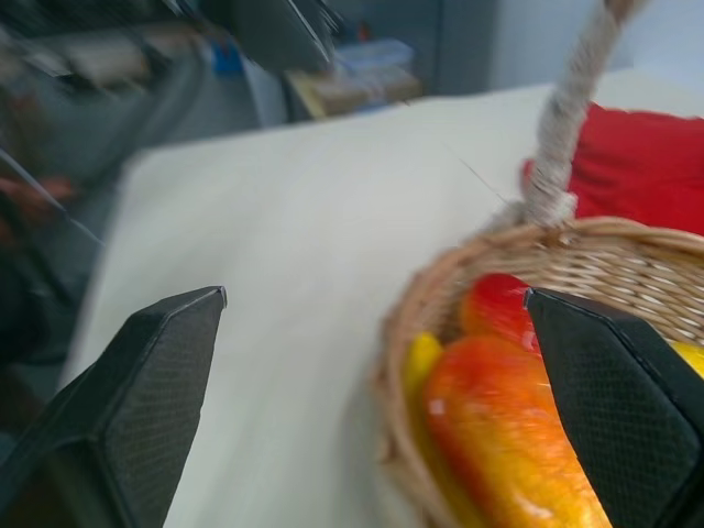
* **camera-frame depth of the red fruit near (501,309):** 212 millimetres
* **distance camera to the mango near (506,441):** 158 millimetres
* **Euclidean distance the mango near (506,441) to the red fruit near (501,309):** 71 millimetres
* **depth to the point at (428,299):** 217 millimetres
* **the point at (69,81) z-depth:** 144 millimetres
